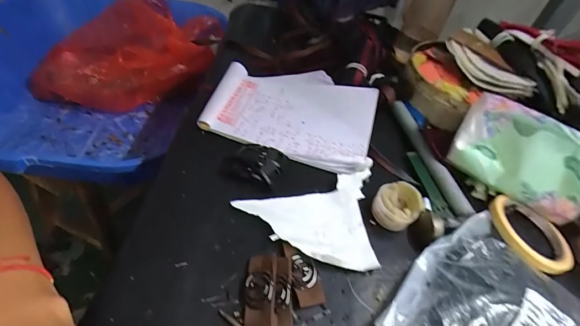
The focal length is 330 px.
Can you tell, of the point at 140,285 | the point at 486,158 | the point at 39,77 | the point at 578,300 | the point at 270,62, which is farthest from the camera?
the point at 39,77

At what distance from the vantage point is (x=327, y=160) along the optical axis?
40.6 cm

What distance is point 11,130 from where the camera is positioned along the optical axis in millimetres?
706

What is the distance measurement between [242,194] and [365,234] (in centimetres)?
14.0

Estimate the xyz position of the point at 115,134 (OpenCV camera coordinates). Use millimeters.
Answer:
(-403, -66, 756)

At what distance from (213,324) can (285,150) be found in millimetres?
209

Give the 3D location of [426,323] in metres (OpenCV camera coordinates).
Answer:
(0.115, 0.135, 0.275)

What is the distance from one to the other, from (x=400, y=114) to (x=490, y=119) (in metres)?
0.129

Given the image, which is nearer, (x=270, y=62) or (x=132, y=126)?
(x=270, y=62)

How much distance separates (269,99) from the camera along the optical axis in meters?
0.462

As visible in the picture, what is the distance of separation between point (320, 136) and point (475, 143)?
189mm

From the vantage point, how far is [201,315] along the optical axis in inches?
10.88

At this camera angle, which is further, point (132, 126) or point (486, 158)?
point (132, 126)

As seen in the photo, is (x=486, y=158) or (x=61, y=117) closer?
(x=486, y=158)

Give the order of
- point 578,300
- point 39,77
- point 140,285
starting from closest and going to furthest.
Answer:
point 140,285
point 578,300
point 39,77

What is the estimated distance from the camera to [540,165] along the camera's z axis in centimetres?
35.8

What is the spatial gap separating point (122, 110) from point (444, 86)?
70.1 centimetres

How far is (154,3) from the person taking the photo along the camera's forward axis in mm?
899

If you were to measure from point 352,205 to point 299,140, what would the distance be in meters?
0.110

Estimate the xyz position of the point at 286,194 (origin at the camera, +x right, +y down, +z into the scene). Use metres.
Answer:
(-0.004, 0.035, 0.362)

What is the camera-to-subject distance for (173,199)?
35.2cm

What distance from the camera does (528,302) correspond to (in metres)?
0.276

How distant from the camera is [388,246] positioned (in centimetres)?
34.4
